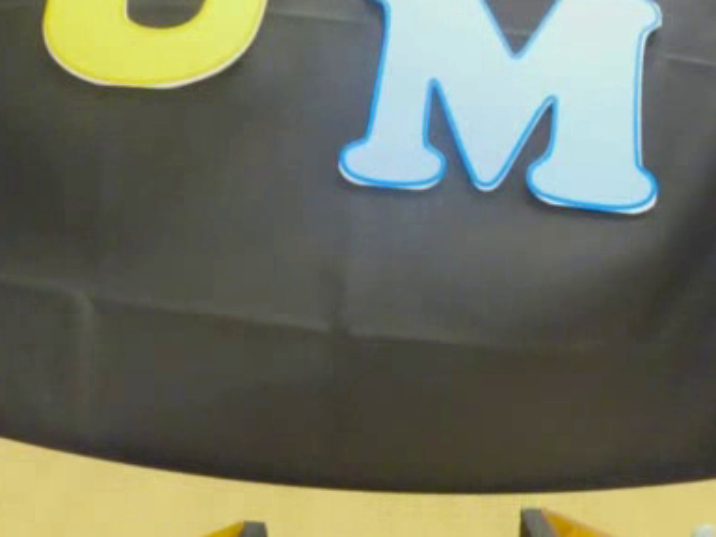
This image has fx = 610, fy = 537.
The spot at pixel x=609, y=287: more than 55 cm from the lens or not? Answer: Yes
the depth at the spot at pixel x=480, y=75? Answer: 70.3 cm
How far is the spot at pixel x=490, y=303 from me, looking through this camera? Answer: 71.9 cm
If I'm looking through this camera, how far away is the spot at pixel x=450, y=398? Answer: 72.4 cm
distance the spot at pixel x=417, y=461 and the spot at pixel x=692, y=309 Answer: 44.4 cm
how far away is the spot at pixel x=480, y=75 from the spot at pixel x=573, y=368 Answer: 44.6 cm
